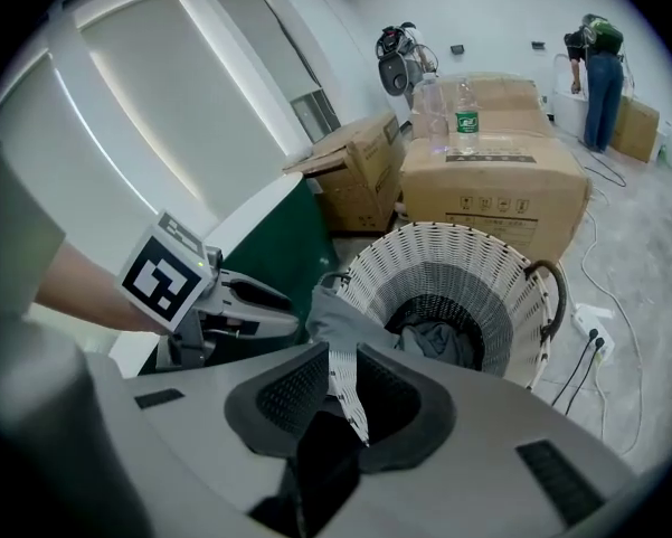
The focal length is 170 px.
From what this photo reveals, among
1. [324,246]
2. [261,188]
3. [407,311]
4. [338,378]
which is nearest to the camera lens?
[338,378]

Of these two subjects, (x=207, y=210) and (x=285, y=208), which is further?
(x=207, y=210)

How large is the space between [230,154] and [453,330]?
149.6cm

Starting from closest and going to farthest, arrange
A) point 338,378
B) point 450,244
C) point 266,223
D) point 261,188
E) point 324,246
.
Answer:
point 338,378 → point 450,244 → point 266,223 → point 324,246 → point 261,188

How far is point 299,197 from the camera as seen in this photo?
0.587 meters

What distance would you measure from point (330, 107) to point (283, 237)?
176.0cm

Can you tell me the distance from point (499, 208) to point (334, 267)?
0.741 metres

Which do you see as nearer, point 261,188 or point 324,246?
point 324,246

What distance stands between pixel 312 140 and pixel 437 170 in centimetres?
158.7

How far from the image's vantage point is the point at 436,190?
15.90 inches

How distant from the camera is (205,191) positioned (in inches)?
33.38

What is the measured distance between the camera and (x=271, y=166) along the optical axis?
113.0 centimetres

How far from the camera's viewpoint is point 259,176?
1090mm

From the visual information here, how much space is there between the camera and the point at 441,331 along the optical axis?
44.8 cm

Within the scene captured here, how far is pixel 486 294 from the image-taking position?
1.056 feet

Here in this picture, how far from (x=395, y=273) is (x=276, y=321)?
35.6 cm

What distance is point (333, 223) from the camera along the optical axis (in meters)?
0.973

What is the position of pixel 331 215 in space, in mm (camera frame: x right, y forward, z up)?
(-27, 918, 300)

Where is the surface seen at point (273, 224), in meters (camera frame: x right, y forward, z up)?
(-0.197, 0.504, 0.139)

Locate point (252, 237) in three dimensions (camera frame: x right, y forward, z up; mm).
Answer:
(-235, 444, 86)

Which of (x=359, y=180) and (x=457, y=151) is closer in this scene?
(x=457, y=151)

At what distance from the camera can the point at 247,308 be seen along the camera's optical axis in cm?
16.6

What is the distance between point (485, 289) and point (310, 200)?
657 mm
